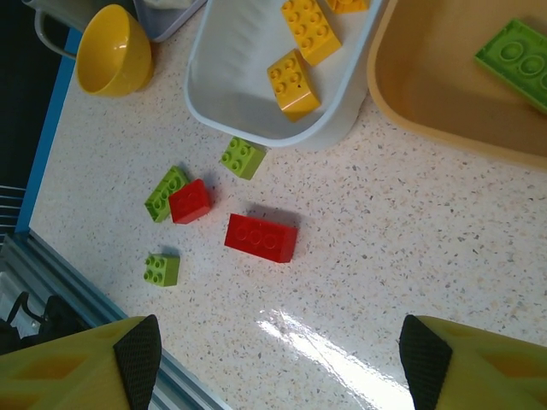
Q: farther from camera: the spot at <219, 239> or the table seen at <410, 256>? Answer in a sentence.
A: The spot at <219, 239> is farther.
Q: farther from camera: the orange tray seen at <410, 85> or the spot at <84, 125>? Answer in a sentence.
A: The spot at <84, 125> is farther.
Q: farther from camera: the spot at <271, 358> or the spot at <136, 157>? Answer in a sentence.
A: The spot at <136, 157> is farther.
